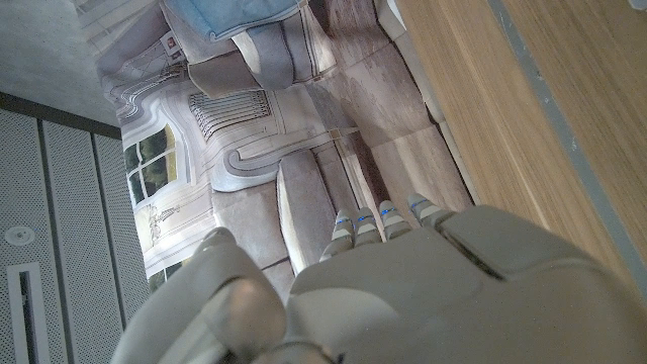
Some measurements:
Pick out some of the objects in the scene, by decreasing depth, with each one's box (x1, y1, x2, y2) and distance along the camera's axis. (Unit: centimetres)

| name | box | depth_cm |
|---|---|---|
| gray perforated panel | [95, 135, 149, 321] | 116.0 |
| gray perforated panel | [43, 122, 122, 363] | 100.0 |

